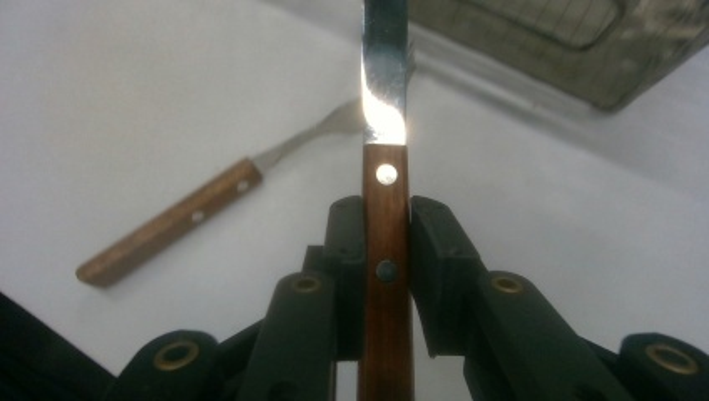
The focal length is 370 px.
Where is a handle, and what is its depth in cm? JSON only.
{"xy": [173, 223], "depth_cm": 17.7}
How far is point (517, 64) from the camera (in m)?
0.19
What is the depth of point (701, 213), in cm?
16.9
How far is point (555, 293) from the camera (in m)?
0.17
